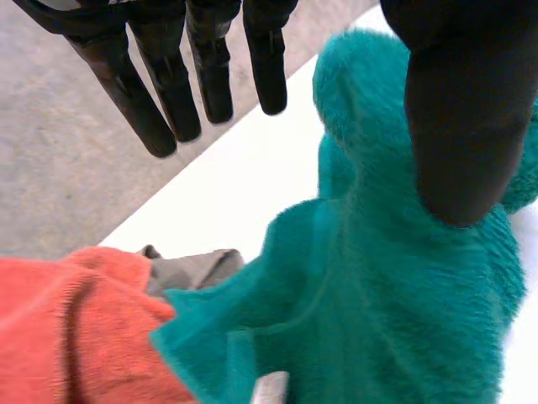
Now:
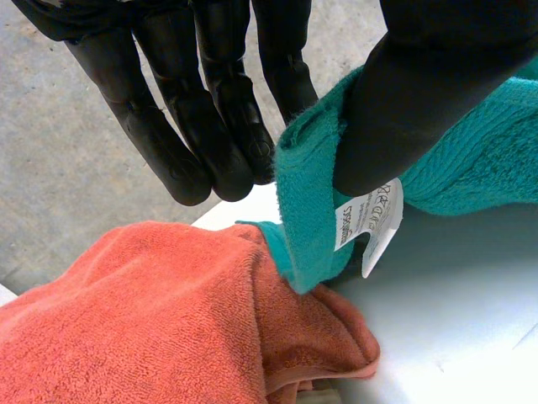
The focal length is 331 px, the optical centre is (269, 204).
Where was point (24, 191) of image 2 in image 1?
out of view
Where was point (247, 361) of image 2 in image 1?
out of view
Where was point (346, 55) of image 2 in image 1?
[242, 64]
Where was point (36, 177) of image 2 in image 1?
out of view
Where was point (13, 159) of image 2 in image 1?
out of view
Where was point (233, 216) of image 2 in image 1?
[131, 238]
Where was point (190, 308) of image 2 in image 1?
out of view
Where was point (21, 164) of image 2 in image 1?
out of view
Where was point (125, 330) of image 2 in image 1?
out of view
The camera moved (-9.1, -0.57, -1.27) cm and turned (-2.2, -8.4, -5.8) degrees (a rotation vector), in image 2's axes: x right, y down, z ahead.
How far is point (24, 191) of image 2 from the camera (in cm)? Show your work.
In image 1: out of view, so can't triangulate
Depth ~ 54.7 cm
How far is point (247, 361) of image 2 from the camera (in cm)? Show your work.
In image 1: out of view, so can't triangulate
Depth ~ 20.4 cm
